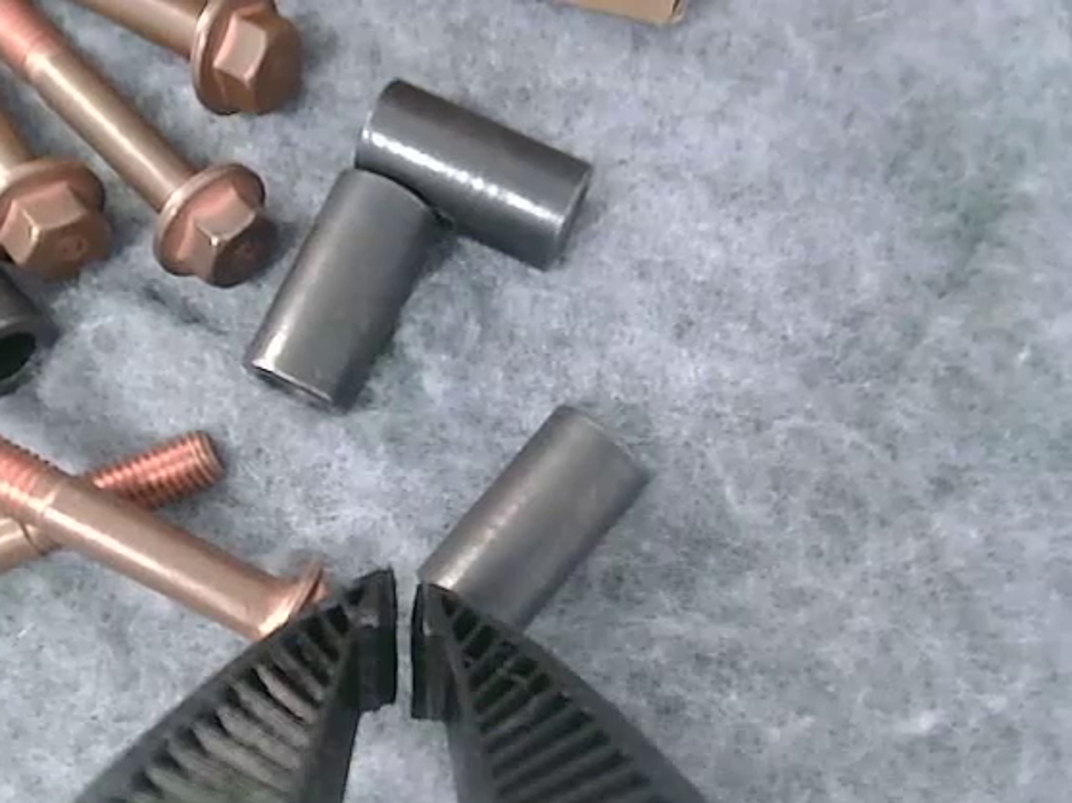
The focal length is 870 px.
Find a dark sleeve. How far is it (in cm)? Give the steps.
Pixel: (535, 515)
Edge pixels: (490, 487), (579, 563)
Span in pixels = sqrt((579 - 490)**2 + (563 - 487)**2) = 117 px
Actual span ~ 1.8 cm
Distance from the camera = focal length * actual span / span in pixels = 870 * 1.8 / 117 = 13.4 cm
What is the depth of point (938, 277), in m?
0.141
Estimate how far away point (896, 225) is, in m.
0.141
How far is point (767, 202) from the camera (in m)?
0.142
